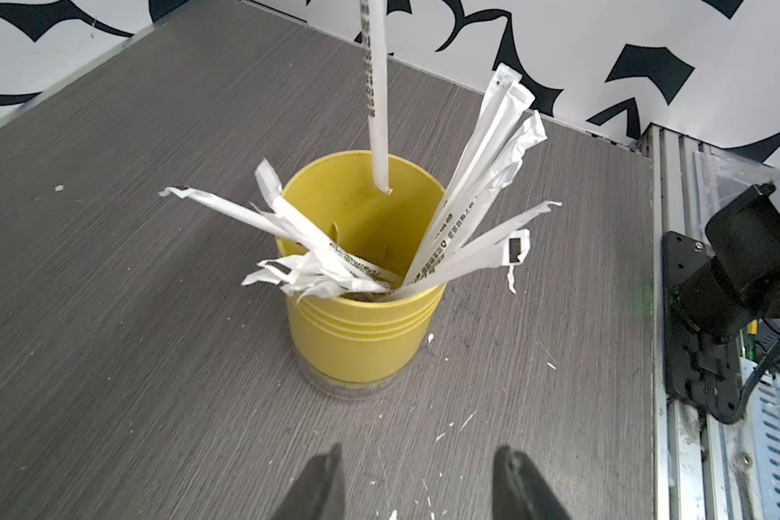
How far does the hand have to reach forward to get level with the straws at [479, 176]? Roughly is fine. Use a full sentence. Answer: The fingertips would draw even with the straws at [479, 176] after a forward move of 18 cm.
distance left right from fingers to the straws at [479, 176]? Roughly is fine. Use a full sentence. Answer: The off-center distance of the straws at [479, 176] from the gripper centerline is 4 cm to the right.
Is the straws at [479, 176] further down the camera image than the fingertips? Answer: No.
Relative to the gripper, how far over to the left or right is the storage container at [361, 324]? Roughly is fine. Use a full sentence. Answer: Compared with the fingertips, the storage container at [361, 324] sits off to the side by 3 cm to the left.
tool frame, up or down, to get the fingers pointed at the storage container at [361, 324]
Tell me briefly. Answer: Go down.
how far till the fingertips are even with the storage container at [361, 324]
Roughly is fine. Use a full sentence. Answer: For the fingertips to be even with the storage container at [361, 324], the arm must advance 14 cm.
